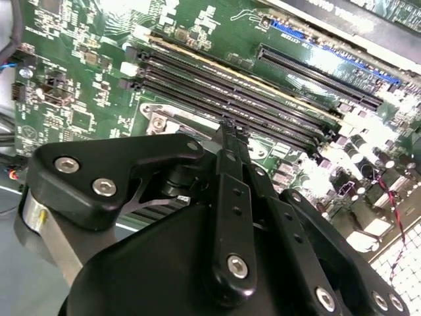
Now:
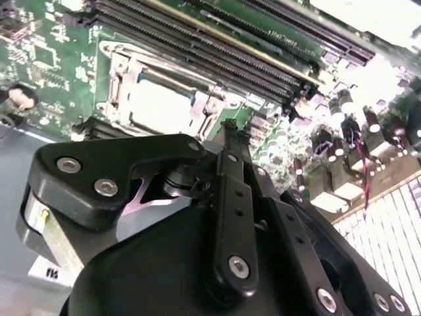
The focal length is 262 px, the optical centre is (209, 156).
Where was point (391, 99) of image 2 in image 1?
[396, 139]
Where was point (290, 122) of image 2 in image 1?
[318, 164]
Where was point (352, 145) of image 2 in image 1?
[374, 181]
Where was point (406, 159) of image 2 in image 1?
out of view
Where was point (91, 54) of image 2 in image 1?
[129, 116]
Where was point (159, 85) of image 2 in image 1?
hidden
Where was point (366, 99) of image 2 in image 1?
[376, 141]
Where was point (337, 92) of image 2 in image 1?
[351, 136]
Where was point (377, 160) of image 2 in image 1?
[396, 195]
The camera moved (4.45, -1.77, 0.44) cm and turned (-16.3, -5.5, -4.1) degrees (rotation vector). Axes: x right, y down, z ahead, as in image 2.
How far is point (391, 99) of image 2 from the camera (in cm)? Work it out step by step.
In image 1: (396, 139)
Lens distortion: small
Without the rotation = (396, 139) rotated by (16.3, 5.5, 4.1) degrees = (453, 73)
Shift in x = 453 − 391 = 62 px
Pixels from centre = 453 − 209 = 244 px
Depth = (focal length × move right − pixels from centre × move ahead) / shift = (262 × 4.45 − 244 × 0.44) / 62 = (1165.9 − 107.36) / 62 = 1058.54 / 62 = 17.1 cm
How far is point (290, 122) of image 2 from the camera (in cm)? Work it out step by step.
In image 1: (318, 164)
Lens distortion: small
Without the rotation = (318, 164) rotated by (16.3, 5.5, 4.1) degrees = (355, 96)
Shift in x = 355 − 290 = 65 px
Pixels from centre = 355 − 209 = 146 px
Depth = (focal length × move right − pixels from centre × move ahead) / shift = (262 × 4.45 − 146 × 0.44) / 65 = (1165.9 − 64.24) / 65 = 1101.66 / 65 = 16.9 cm
